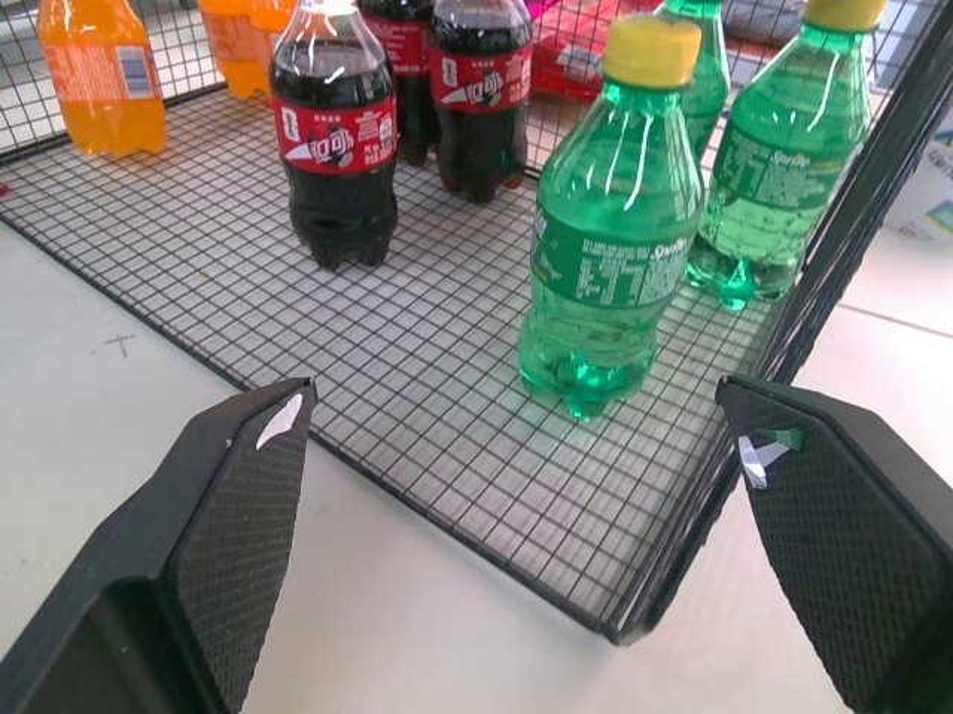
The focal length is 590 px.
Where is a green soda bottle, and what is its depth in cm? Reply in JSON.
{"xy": [798, 122], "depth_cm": 26.5}
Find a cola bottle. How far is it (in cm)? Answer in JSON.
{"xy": [332, 75], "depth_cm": 27.2}
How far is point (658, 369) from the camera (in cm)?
30.8
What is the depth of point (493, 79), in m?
0.336
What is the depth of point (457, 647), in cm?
20.5
